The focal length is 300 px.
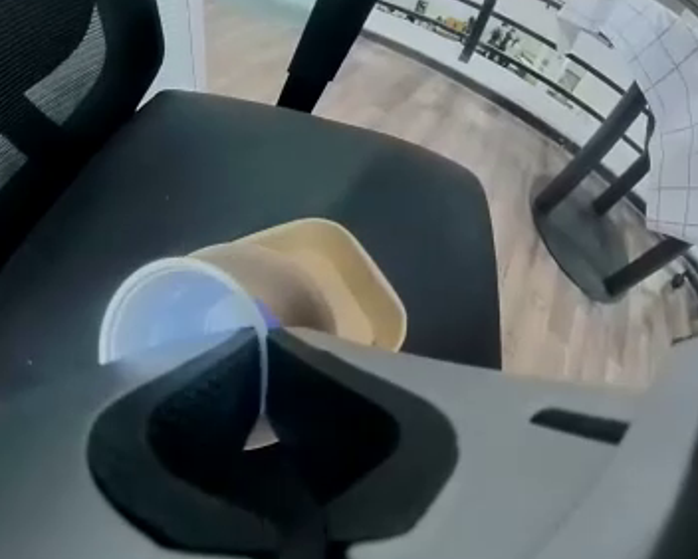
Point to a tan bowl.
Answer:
(334, 280)

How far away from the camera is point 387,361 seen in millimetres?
88

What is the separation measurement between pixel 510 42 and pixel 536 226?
111.6 centimetres

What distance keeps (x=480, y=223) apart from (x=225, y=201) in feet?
0.934

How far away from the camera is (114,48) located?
0.601 ft

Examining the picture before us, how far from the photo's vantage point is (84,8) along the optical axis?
0.401 ft

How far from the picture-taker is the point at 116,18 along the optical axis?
0.522ft

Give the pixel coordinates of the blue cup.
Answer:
[175,320]

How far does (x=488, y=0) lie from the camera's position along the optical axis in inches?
42.18

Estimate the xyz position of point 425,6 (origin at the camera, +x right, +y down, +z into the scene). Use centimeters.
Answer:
(55.9, -149.4, 130.6)

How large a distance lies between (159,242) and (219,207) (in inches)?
2.62

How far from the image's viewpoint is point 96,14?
0.450 ft

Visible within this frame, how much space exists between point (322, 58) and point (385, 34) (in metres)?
1.541

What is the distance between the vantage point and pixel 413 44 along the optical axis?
1355mm

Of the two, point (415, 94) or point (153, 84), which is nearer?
point (153, 84)

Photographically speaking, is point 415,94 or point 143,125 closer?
point 143,125

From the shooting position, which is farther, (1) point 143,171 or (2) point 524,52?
(2) point 524,52

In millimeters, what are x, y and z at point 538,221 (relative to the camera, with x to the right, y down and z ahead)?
(691, -172, 1053)

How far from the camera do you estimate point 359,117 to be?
3.432ft
